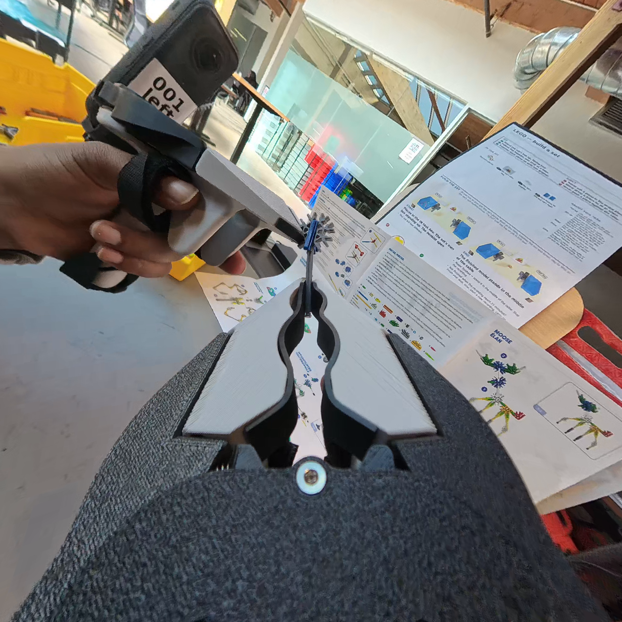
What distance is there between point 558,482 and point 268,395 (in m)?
0.43

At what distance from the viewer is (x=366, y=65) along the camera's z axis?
163.13 inches

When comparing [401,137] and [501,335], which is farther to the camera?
[401,137]

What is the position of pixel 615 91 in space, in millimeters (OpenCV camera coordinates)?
(2396, -1726, 2052)

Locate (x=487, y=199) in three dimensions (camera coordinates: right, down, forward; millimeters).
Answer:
(301, -190, 445)

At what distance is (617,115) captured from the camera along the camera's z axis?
2.55m

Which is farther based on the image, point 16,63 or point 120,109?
point 16,63

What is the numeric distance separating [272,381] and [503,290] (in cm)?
44.6

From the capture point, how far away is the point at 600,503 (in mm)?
1239

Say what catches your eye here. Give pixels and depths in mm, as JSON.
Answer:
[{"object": "connector", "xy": [316, 229], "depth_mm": 141}, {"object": "grey table", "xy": [84, 353], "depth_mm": 270}, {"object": "thin dark rod", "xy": [308, 269], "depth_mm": 137}]

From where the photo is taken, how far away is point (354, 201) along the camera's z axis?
4.63 meters

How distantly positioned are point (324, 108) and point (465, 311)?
5.53 metres

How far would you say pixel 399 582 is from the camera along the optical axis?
0.130 ft

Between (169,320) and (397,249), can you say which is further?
(397,249)

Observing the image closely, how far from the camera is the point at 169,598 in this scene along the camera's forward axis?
0.125 feet

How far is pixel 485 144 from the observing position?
49.3 centimetres

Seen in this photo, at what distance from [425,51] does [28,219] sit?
17.091ft

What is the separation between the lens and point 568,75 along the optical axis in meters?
1.82
